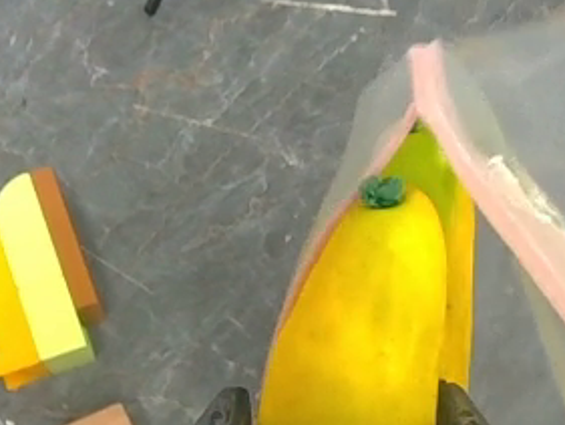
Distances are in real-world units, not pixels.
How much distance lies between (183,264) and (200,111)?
3.07 inches

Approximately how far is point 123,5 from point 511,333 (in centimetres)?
25.0

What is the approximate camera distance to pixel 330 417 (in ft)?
0.372

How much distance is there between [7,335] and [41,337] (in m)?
0.014

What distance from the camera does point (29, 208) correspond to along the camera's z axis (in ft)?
1.223

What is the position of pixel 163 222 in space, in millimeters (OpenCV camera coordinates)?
(-54, 6, 410)

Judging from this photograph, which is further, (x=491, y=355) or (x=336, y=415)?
(x=491, y=355)

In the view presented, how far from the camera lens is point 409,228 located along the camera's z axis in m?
0.121

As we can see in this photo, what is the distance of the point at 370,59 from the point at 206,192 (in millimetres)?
111

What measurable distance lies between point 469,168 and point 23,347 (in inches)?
10.40

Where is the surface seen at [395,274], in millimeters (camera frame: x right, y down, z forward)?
(16, 9, 117)

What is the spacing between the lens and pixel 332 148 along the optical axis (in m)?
0.431

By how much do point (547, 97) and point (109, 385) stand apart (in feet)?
0.840

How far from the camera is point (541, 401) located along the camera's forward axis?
40.1 cm

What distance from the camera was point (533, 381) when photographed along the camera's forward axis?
1.327 feet

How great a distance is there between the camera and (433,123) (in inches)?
5.31

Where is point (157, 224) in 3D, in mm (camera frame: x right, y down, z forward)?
(-56, 6, 409)

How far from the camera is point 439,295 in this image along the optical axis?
12.0 cm

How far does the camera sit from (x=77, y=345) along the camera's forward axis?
0.354m
